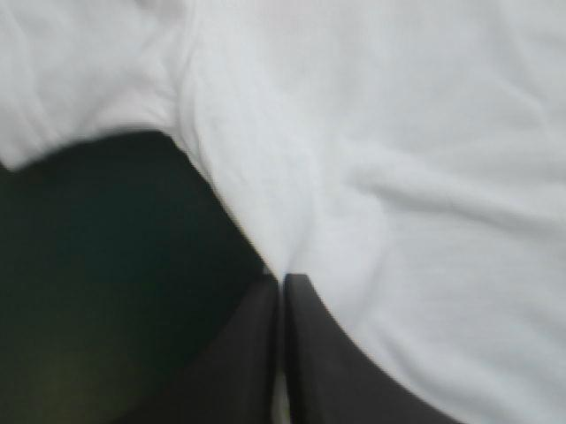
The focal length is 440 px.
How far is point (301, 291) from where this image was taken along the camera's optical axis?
0.104 meters

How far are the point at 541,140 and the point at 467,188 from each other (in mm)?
41

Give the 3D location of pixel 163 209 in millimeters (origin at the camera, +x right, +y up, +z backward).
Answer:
(-47, -8, -176)

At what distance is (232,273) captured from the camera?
6.86 inches

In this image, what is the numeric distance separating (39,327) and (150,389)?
48 millimetres

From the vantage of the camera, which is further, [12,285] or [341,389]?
[12,285]

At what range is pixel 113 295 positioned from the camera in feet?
0.559

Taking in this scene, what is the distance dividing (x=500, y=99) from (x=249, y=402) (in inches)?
7.12

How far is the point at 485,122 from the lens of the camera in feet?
0.632

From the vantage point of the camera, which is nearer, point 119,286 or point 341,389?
point 341,389

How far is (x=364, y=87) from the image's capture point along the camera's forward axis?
0.191 meters

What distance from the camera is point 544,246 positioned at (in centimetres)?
18.6

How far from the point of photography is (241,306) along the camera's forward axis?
95mm

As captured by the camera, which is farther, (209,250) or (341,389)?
(209,250)

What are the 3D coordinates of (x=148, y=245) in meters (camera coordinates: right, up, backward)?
(-0.052, -0.022, -0.174)

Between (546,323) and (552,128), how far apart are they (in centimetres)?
8.3

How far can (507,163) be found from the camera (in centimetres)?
18.9
